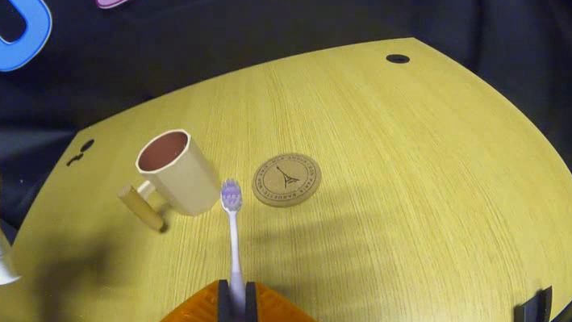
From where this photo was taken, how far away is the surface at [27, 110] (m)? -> Its depth is about 0.487 m.
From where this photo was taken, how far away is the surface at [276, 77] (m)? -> Its depth is about 0.577 m.
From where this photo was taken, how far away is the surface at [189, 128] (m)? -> Its depth is about 0.509 m.
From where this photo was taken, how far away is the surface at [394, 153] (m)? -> Its depth is about 0.337 m.
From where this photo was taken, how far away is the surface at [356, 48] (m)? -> Its depth is about 0.620 m.
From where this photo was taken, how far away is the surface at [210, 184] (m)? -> Its depth is about 0.325 m.
